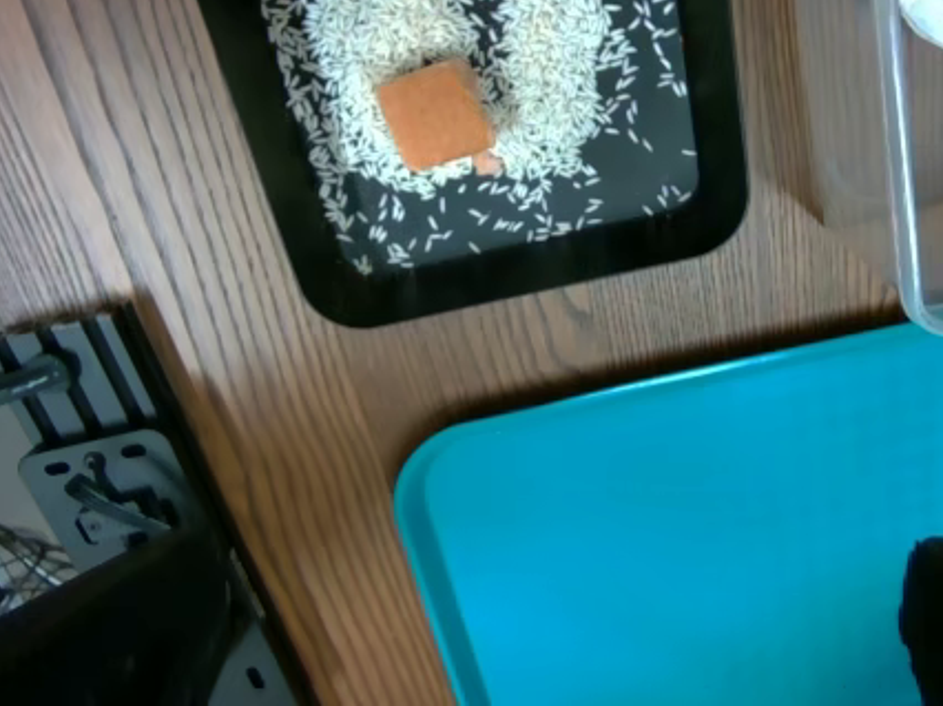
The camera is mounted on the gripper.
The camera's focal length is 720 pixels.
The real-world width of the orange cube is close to 3.6 cm.
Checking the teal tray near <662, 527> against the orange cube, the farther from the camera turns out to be the teal tray.
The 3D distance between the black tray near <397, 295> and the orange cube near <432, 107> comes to 8.8 cm.
